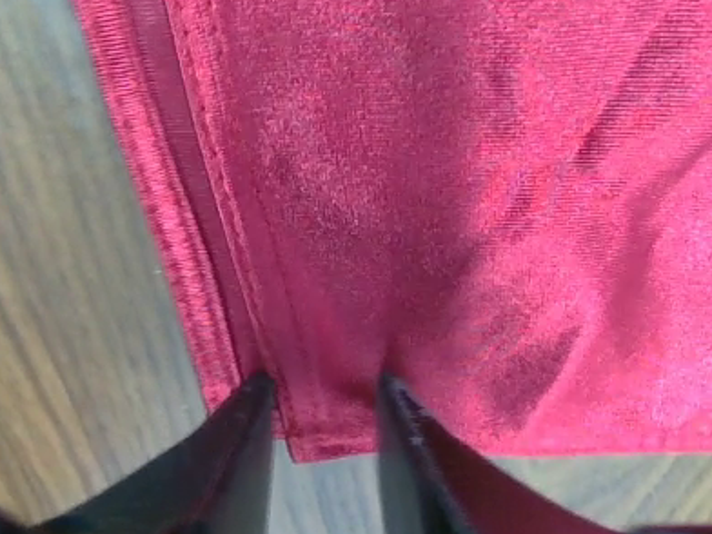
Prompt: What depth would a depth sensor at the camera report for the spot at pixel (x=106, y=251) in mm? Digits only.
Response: 133

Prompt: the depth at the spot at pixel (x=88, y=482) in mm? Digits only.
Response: 177

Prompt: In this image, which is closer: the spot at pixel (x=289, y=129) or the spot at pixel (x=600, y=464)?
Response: spot at pixel (x=289, y=129)

